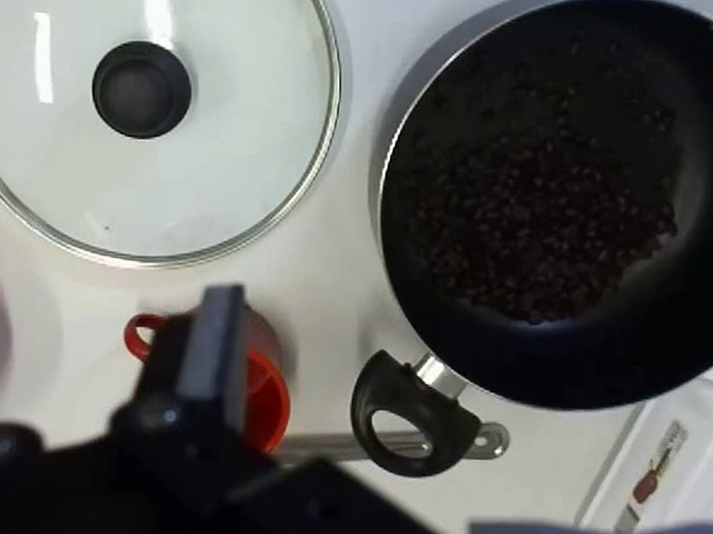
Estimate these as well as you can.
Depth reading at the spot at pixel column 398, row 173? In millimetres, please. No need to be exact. 625 millimeters
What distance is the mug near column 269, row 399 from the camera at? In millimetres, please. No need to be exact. 635 millimeters
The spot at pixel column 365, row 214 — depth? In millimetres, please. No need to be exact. 637 millimeters
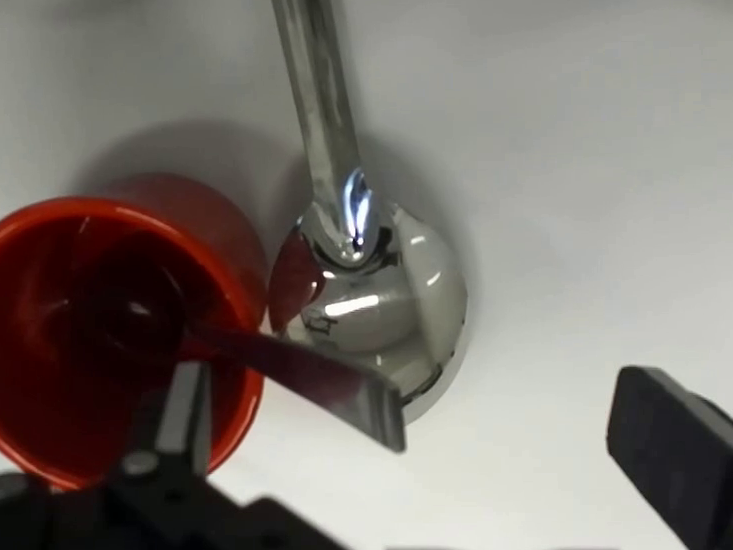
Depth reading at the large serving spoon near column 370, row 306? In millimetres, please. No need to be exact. 266 millimeters
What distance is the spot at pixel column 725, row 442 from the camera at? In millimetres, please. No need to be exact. 136 millimeters
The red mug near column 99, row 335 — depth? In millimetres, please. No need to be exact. 263 millimeters
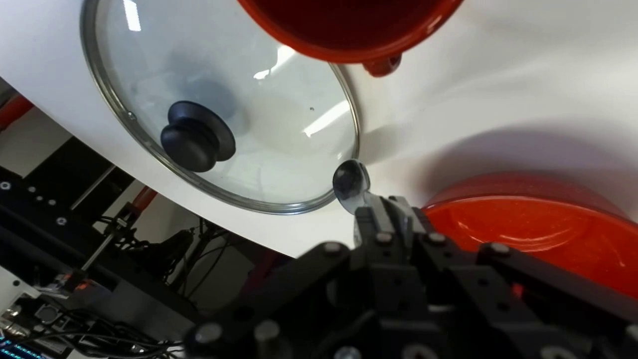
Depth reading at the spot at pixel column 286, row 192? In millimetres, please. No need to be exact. 369 millimeters
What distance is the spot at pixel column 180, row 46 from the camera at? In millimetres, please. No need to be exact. 278 millimeters
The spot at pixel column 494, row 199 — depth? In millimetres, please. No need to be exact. 202 millimeters
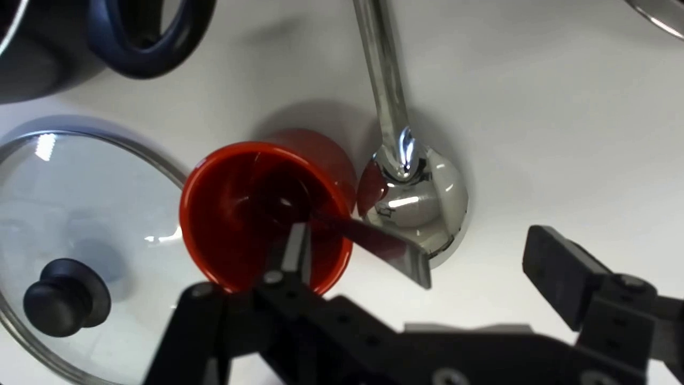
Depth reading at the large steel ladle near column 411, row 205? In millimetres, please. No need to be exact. 256 millimeters
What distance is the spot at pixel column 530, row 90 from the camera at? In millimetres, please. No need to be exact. 238 millimeters
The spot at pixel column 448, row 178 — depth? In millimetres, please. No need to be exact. 249 millimeters
